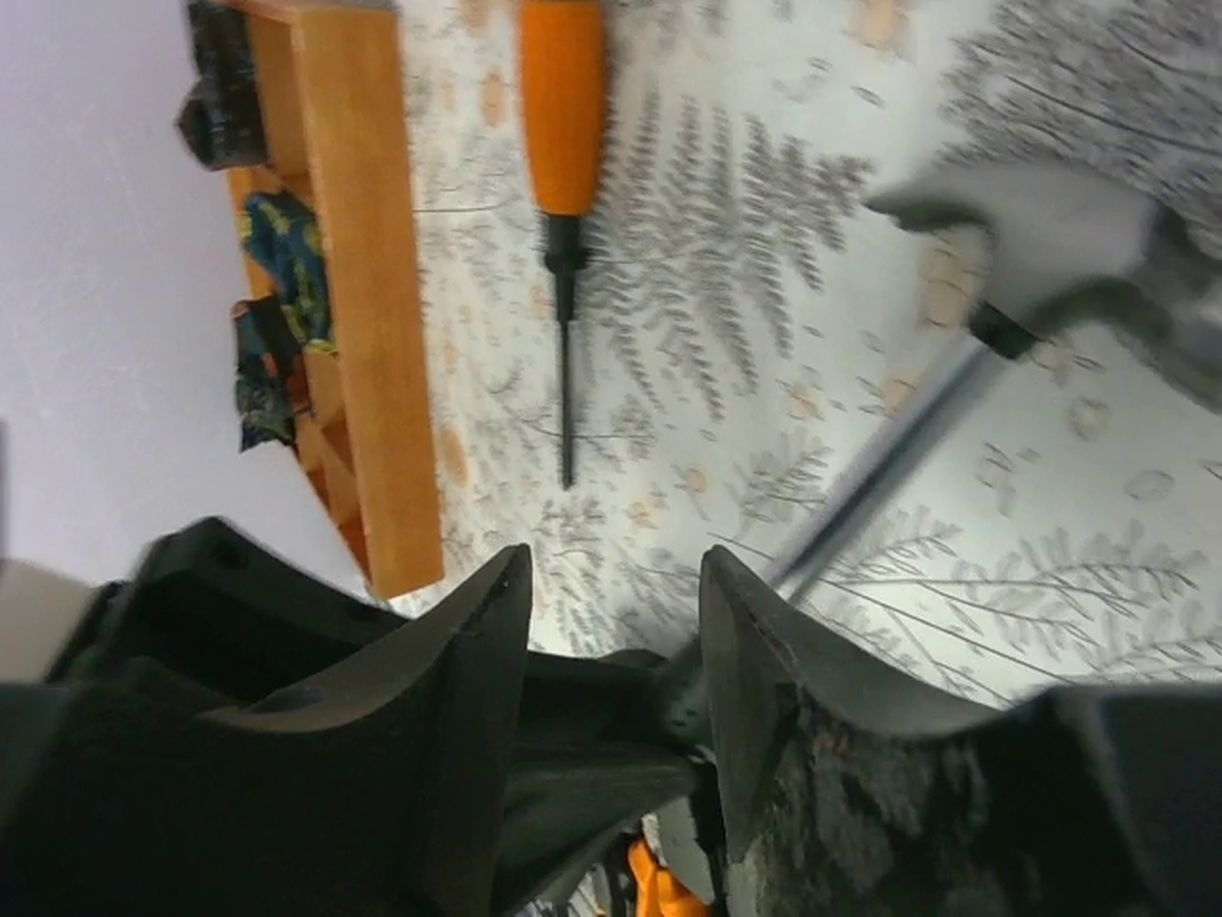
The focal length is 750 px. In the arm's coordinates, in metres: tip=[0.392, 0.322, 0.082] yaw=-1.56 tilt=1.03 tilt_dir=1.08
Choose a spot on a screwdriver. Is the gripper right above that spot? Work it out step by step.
Screwdriver: pixel (562, 85)
Going straight down, the gripper lands at: (858, 469)
Offset right in the image ≈ -0.107 m
Offset up in the image ≈ 0.089 m
Image right, in the arm's axes = (cos(yaw), sin(yaw)) = (cos(-1.56), sin(-1.56)) = (0.011, -1.000)
Image up, in the arm's axes = (-sin(yaw), cos(yaw)) = (1.000, 0.011)
Move = offset right × image right + offset up × image up = -0.107 × (0.011, -1.000) + 0.089 × (1.000, 0.011) = (0.088, 0.108) m
Target = tip + move = (0.392, 0.322) + (0.088, 0.108) = (0.480, 0.430) m
Distance to move = √(0.088² + 0.108²) = 0.139 m
Lined up (within 0.02 m)? 0.139 ≥ 0.02, so no
